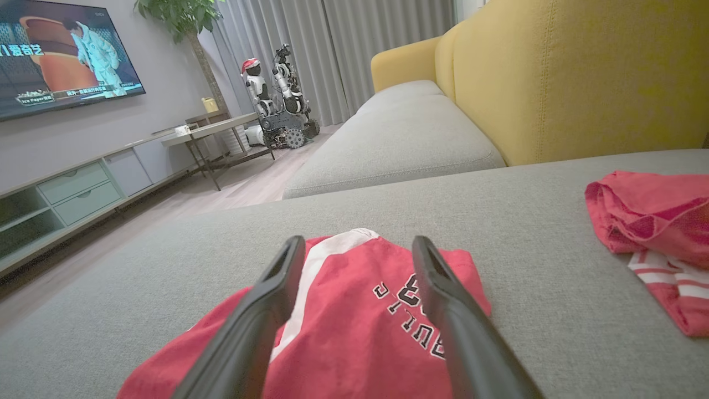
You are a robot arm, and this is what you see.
Q1. Which one is closer to the lens, the point at x=189, y=50 or the point at x=198, y=254, in this image?
A1. The point at x=198, y=254 is closer to the camera.

Q2. Range to the point at x=370, y=28? Use centimeters.
A2. Close to 316.8 centimeters.

Q3. Looking at this photo, is the point at x=144, y=221 or the point at x=602, y=122 farther from where the picture was taken?
A3. The point at x=144, y=221 is farther.

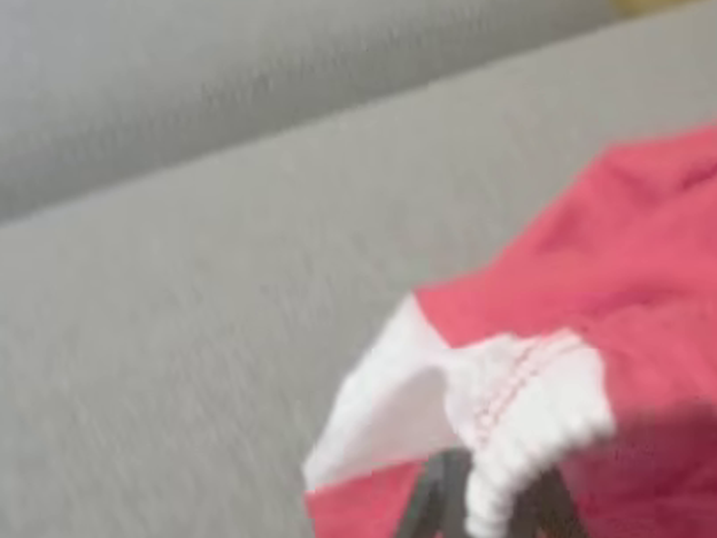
Q4. Which one is closer to the lens, the point at x=358, y=299 or the point at x=84, y=227, in this image?
A4. The point at x=358, y=299 is closer to the camera.

Q5. Range to the point at x=434, y=230? Use centimeters.
A5. Close to 26.5 centimeters.

Q6. Looking at this photo, is the point at x=480, y=195 or the point at x=29, y=496 farther from where the picture was taken?
A6. The point at x=480, y=195 is farther.

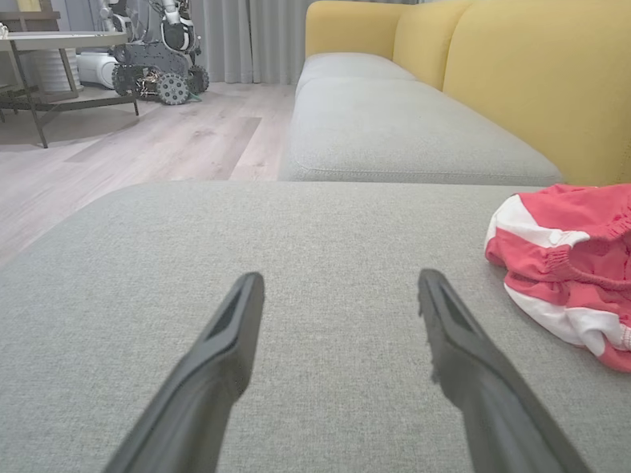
Q7. Which one is closer to the lens, the point at x=501, y=13 or the point at x=159, y=90, in this image?
A7. The point at x=501, y=13 is closer to the camera.

Q8. Range to the point at x=564, y=92? Use centimeters.
A8. Close to 81.4 centimeters.

Q9. Looking at this photo, is the point at x=612, y=363 or the point at x=371, y=143 farther from where the picture was taken?
A9. The point at x=371, y=143 is farther.

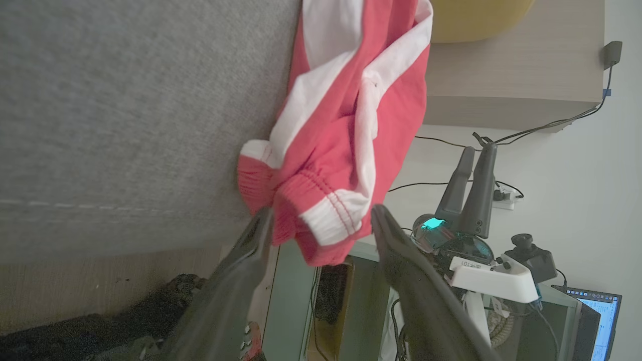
Q10. Which one is closer to the lens, the point at x=414, y=15 or the point at x=352, y=216, in this image?
A10. The point at x=352, y=216 is closer to the camera.

Q11. Range to the point at x=154, y=47? Use centimeters.
A11. Close to 8.0 centimeters.

Q12. Looking at this photo, is the point at x=515, y=86 or the point at x=403, y=112 farther from where the picture was taken?
A12. The point at x=515, y=86 is farther.

